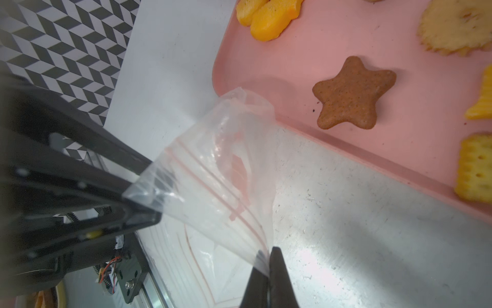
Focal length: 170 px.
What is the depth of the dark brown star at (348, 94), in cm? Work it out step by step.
Actual size ≈ 4.3 cm
Edge pixels: (319, 81), (376, 108)
Size in pixels = √((376 − 319)² + (108 − 81)²) = 63 px
Distance = focal length × actual size / size in pixels = 170 × 4.3 / 63 = 11.6 cm
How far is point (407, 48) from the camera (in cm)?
11.5
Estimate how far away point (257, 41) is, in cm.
18.0
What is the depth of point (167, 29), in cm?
29.3
